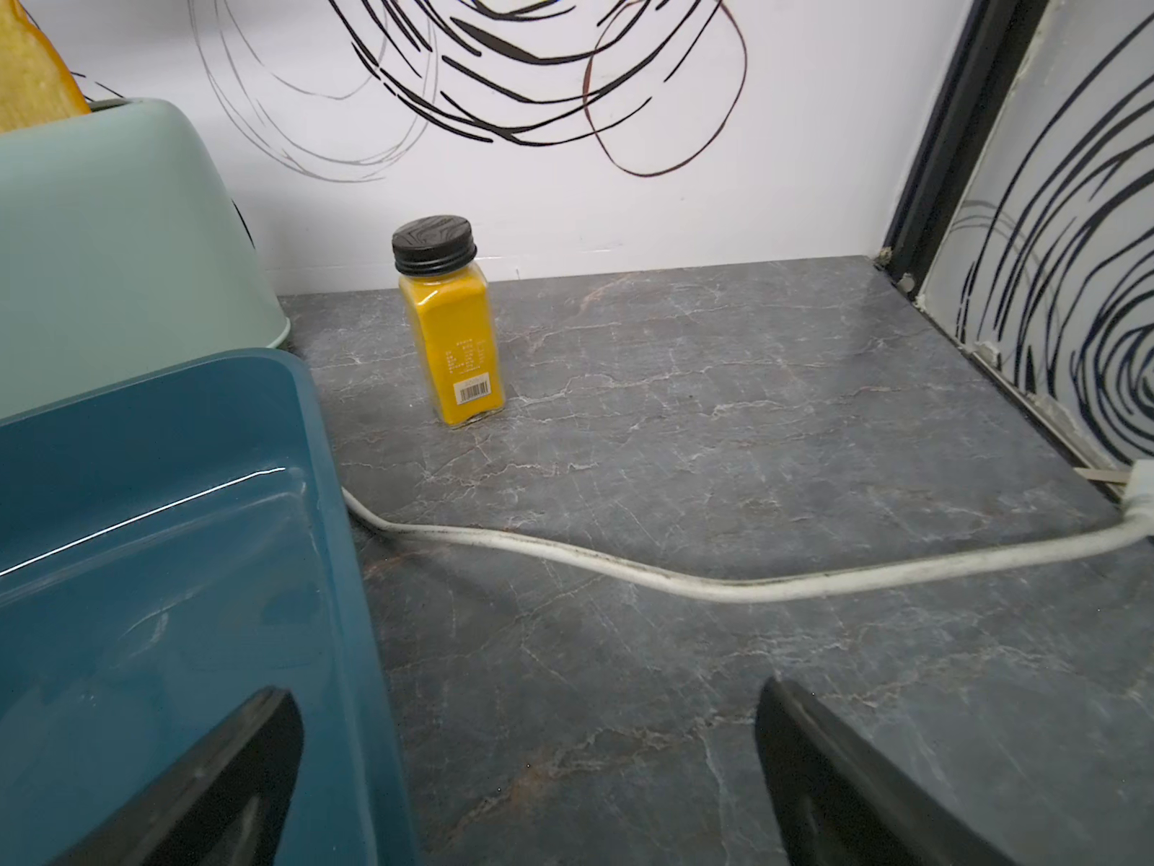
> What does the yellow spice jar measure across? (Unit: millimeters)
Approximately 43 mm
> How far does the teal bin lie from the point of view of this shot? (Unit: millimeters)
Approximately 247 mm
